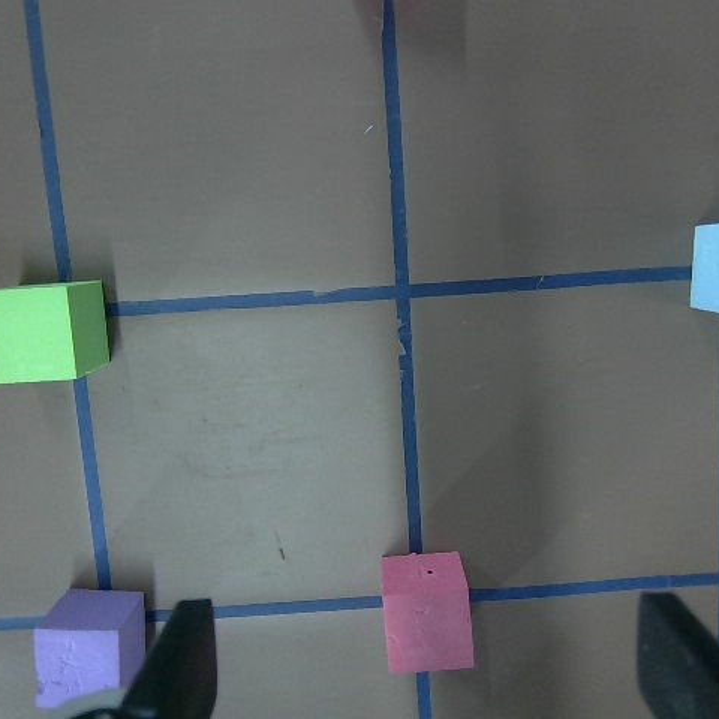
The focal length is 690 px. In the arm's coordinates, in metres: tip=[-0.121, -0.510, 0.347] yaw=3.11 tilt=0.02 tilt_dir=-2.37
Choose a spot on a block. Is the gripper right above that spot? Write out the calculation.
Block: pixel (429, 635)
Where the gripper would land: (382, 394)
Error right in the picture ≈ 0.028 m
Error up in the picture ≈ -0.163 m
Picture right, in the arm's axes = (cos(yaw), sin(yaw)) = (cos(3.11), sin(3.11)) = (-1.000, 0.032)
Picture up, in the arm's axes = (-sin(yaw), cos(yaw)) = (-0.032, -1.000)
Move = error right * picture right + error up * picture up = 0.028 * (-1.000, 0.032) + (-0.163) * (-0.032, -1.000) = (-0.023, 0.164) m
Goal = tip + move = (-0.121, -0.510) + (-0.023, 0.164) = (-0.144, -0.346) m
Distance to move = sqrt((-0.023)^2 + 0.164^2) = 0.166 m
Lined up (within 0.02 m)? 0.166 >= 0.02, so no
